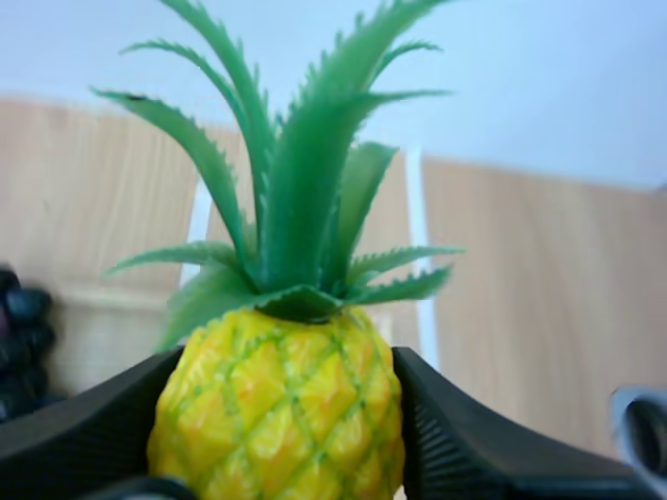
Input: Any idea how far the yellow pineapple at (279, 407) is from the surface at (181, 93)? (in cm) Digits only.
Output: 27.8
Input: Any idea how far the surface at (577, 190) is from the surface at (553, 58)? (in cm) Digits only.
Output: 15.8
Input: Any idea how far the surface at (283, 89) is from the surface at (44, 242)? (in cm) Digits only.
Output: 19.0
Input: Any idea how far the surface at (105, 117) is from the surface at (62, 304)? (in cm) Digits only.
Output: 15.3
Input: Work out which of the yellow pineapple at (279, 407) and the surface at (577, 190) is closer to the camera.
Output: yellow pineapple at (279, 407)
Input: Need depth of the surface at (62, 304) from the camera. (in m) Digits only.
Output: 0.232
